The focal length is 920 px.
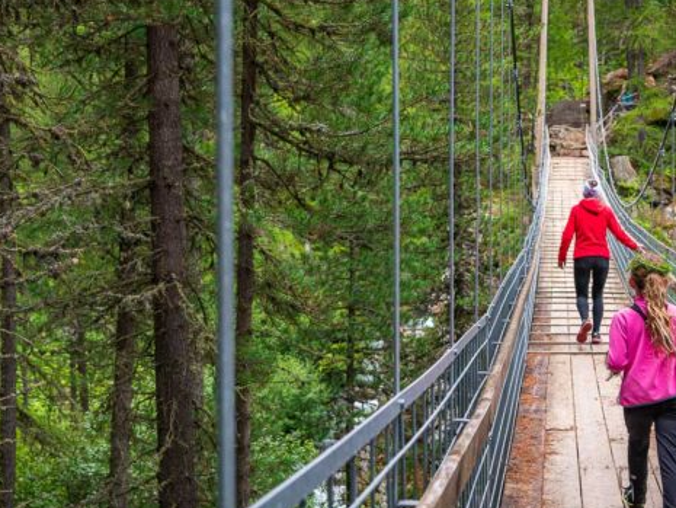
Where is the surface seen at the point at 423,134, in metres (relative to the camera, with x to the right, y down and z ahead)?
(0.93, -1.29, 9.90)

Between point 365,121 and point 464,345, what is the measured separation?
18.6 feet

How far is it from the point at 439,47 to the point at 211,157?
26.2ft

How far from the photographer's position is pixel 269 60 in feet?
26.5

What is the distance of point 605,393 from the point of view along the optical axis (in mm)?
7431

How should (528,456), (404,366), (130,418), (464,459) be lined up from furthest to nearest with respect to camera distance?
(404,366), (130,418), (528,456), (464,459)

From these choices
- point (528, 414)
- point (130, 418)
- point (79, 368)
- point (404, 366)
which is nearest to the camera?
point (528, 414)

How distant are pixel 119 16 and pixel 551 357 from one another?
213 inches

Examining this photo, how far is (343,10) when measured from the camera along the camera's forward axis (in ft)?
27.9

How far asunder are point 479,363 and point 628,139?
86.6ft

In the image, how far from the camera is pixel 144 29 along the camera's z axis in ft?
25.1

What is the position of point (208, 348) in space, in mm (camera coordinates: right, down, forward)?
(-1025, 750, 7362)

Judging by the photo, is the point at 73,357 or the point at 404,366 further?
the point at 404,366

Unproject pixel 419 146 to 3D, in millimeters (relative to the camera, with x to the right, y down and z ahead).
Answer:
(935, -1235, 10495)

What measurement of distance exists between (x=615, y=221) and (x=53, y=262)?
492 cm

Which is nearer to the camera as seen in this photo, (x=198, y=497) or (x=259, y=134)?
(x=198, y=497)

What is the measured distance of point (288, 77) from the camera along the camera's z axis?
326 inches

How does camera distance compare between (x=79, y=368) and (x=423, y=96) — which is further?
(x=79, y=368)

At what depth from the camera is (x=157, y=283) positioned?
6.96 m

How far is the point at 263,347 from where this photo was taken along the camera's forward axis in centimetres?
969

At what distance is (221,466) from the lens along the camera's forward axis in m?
1.05

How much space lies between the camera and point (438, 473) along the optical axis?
94.2 inches

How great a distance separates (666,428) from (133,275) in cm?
466
